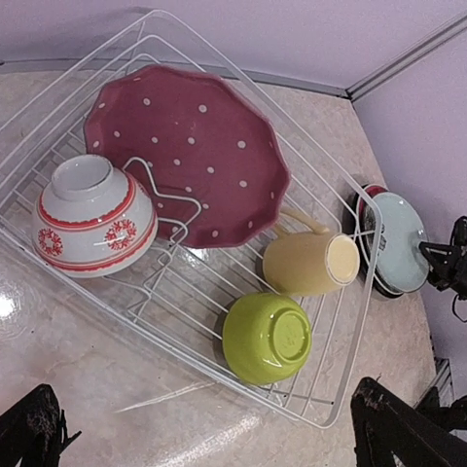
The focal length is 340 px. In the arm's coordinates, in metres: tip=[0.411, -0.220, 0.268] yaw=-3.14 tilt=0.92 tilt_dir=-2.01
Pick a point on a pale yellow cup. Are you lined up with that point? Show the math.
Pale yellow cup: at (306, 263)
Spot straight below the gripper: (75, 367)
Gap right in the picture ~ 0.220 m
Gap up in the picture ~ 0.108 m
Picture right, in the arm's axes = (cos(yaw), sin(yaw)) = (cos(-3.14), sin(-3.14)) = (-1.000, -0.002)
Picture up, in the arm's axes = (-sin(yaw), cos(yaw)) = (0.002, -1.000)
Move = gap right * picture right + gap up * picture up = 0.220 * (-1.000, -0.002) + 0.108 * (0.002, -1.000) = (-0.220, -0.108) m
New position = tip + move = (0.411, -0.220) + (-0.220, -0.108) = (0.191, -0.328) m
Length of the move = sqrt((-0.220)**2 + (-0.108)**2) = 0.245 m
Lined up (within 0.02 m)? 0.245 >= 0.02, so no
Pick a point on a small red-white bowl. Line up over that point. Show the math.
Small red-white bowl: at (94, 217)
Spot straight below the gripper: (75, 367)
Gap right in the picture ~ -0.010 m (measured in the arm's xy plane; from this camera angle, the point appears right of the landing spot)
Gap up in the picture ~ 0.111 m
Picture right, in the arm's axes = (cos(yaw), sin(yaw)) = (cos(-3.14), sin(-3.14)) = (-1.000, -0.002)
Picture up, in the arm's axes = (-sin(yaw), cos(yaw)) = (0.002, -1.000)
Move = gap right * picture right + gap up * picture up = -0.010 * (-1.000, -0.002) + 0.111 * (0.002, -1.000) = (0.010, -0.111) m
New position = tip + move = (0.411, -0.220) + (0.010, -0.111) = (0.421, -0.331) m
Length of the move = sqrt(0.010**2 + (-0.111)**2) = 0.111 m
Already lined up (within 0.02 m)? 0.111 >= 0.02, so no
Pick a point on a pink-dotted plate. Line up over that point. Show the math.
Pink-dotted plate: at (199, 146)
Spot straight below the gripper: (75, 367)
Gap right in the picture ~ 0.069 m
Gap up in the picture ~ 0.186 m
Picture right, in the arm's axes = (cos(yaw), sin(yaw)) = (cos(-3.14), sin(-3.14)) = (-1.000, -0.002)
Picture up, in the arm's axes = (-sin(yaw), cos(yaw)) = (0.002, -1.000)
Move = gap right * picture right + gap up * picture up = 0.069 * (-1.000, -0.002) + 0.186 * (0.002, -1.000) = (-0.069, -0.186) m
New position = tip + move = (0.411, -0.220) + (-0.069, -0.186) = (0.342, -0.406) m
Length of the move = sqrt((-0.069)**2 + (-0.186)**2) = 0.198 m
Already lined up (within 0.02 m)? 0.198 >= 0.02, so no
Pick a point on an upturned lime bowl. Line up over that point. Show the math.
Upturned lime bowl: at (268, 339)
Spot straight below the gripper: (75, 367)
Gap right in the picture ~ 0.179 m
Gap up in the picture ~ 0.029 m
Picture right, in the arm's axes = (cos(yaw), sin(yaw)) = (cos(-3.14), sin(-3.14)) = (-1.000, -0.002)
Picture up, in the arm's axes = (-sin(yaw), cos(yaw)) = (0.002, -1.000)
Move = gap right * picture right + gap up * picture up = 0.179 * (-1.000, -0.002) + 0.029 * (0.002, -1.000) = (-0.179, -0.029) m
New position = tip + move = (0.411, -0.220) + (-0.179, -0.029) = (0.232, -0.249) m
Length of the move = sqrt((-0.179)**2 + (-0.029)**2) = 0.181 m
Already lined up (within 0.02 m)? 0.181 >= 0.02, so no
